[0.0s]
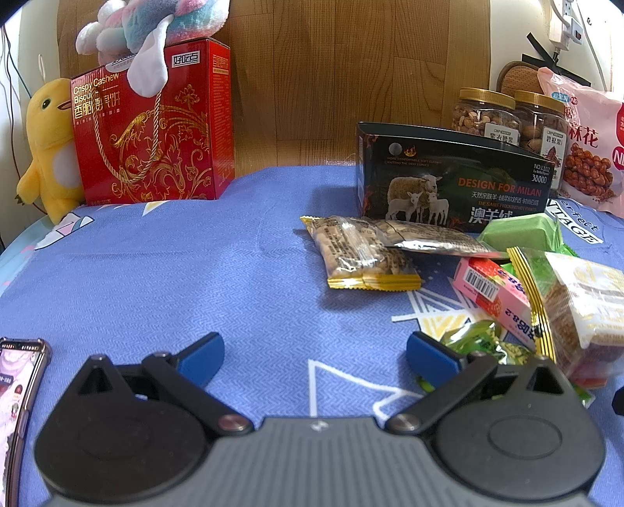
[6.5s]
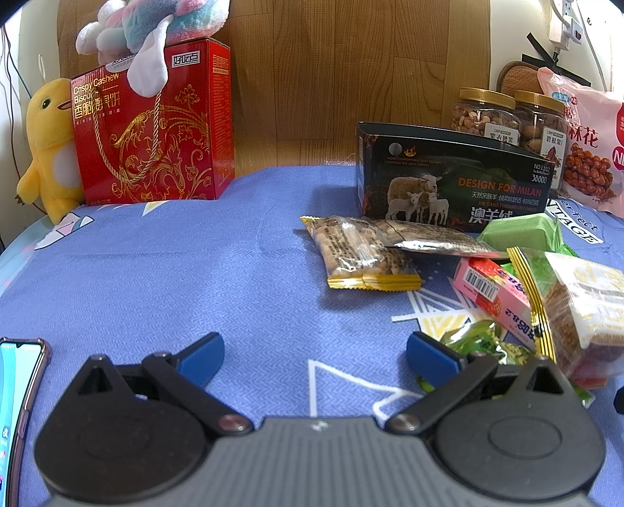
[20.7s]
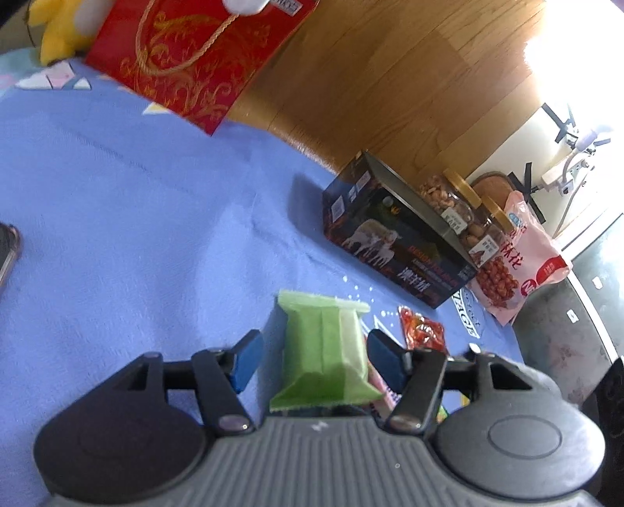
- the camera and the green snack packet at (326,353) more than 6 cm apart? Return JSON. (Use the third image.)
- {"estimate": true}
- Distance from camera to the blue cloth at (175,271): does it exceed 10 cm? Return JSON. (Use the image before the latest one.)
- {"estimate": true}
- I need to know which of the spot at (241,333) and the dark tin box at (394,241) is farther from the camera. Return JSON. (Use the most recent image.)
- {"estimate": "dark tin box at (394,241)"}
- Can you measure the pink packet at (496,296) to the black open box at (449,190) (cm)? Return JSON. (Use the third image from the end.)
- {"estimate_cm": 11.8}
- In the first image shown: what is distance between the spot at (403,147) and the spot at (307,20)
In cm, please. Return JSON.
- {"estimate_cm": 28.6}
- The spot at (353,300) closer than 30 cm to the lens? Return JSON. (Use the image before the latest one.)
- {"estimate": true}
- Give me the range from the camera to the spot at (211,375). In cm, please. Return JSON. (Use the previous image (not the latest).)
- {"estimate_cm": 12.5}
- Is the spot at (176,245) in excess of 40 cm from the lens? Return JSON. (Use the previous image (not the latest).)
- {"estimate": false}
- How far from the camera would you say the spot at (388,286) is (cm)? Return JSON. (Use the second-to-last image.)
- {"estimate_cm": 18.3}
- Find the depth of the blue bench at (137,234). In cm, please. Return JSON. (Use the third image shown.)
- {"estimate_cm": 15.8}
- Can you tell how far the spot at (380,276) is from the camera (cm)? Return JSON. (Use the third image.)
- {"estimate_cm": 34.5}
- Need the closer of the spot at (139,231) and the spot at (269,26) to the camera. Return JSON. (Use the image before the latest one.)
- {"estimate": "spot at (139,231)"}
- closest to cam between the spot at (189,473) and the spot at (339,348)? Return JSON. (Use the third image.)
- {"estimate": "spot at (189,473)"}
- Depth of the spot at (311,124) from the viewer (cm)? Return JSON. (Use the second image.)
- {"estimate_cm": 41.5}
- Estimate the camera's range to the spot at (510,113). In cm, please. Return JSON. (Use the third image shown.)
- {"estimate_cm": 40.1}
